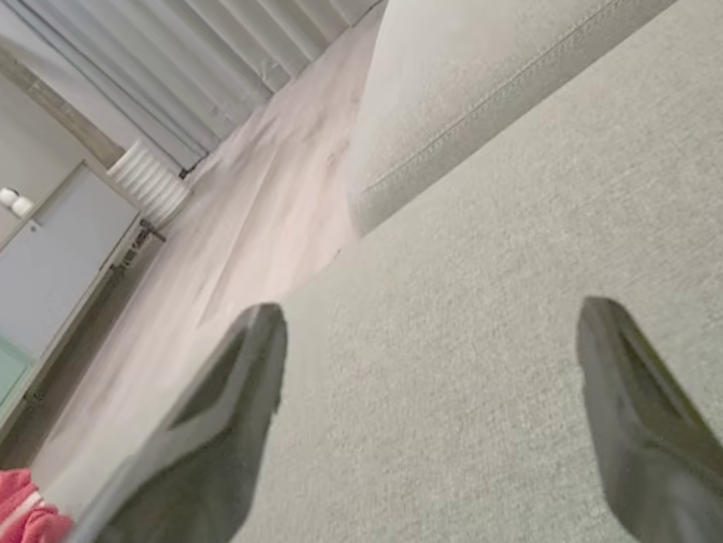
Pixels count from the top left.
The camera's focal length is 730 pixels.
[request] what depth is the surface at (291, 13) at
[reply] around 381 cm
[request] How far from the camera would you say the surface at (19, 47) is?
[reply] around 375 cm
[request] Range to the surface at (99, 202)?
[reply] around 315 cm
[request] What's the straight distance from the surface at (81, 395) over to the surface at (381, 172)?
[reply] around 207 cm
